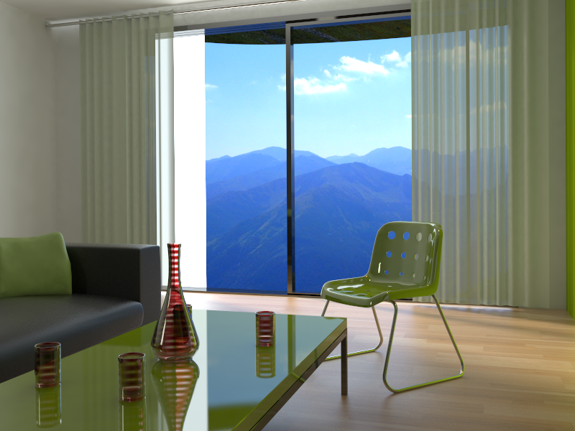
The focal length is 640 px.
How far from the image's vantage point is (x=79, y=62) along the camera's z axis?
6.18 metres

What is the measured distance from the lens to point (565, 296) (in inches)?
198

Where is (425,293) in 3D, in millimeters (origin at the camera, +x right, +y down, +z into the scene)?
(670, 379, 3151)

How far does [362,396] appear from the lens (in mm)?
2903

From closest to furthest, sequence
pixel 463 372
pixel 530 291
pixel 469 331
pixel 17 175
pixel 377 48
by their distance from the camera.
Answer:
pixel 463 372, pixel 469 331, pixel 530 291, pixel 17 175, pixel 377 48

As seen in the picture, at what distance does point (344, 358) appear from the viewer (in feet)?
9.53

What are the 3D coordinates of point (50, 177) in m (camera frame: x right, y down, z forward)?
(-2.35, -0.37, 6.22)

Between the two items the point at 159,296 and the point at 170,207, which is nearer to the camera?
the point at 159,296

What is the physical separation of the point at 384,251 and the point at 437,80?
215 cm

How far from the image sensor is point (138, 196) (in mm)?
5921

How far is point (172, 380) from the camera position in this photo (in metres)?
1.95

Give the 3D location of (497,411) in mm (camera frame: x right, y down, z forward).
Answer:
(871, 815, 2708)

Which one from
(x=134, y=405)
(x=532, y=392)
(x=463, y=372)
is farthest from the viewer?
(x=463, y=372)

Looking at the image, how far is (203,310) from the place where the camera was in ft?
10.2

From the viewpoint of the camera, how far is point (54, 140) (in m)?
6.27

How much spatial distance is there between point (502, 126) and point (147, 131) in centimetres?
310

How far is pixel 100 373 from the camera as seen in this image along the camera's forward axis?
2011 millimetres

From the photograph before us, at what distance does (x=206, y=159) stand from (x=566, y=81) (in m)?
7.55

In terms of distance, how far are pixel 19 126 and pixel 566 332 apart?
4.81 m

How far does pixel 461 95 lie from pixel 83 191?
3565 millimetres

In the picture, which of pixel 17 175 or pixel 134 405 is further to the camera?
pixel 17 175

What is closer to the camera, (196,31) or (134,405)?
(134,405)

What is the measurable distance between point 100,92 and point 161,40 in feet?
2.64
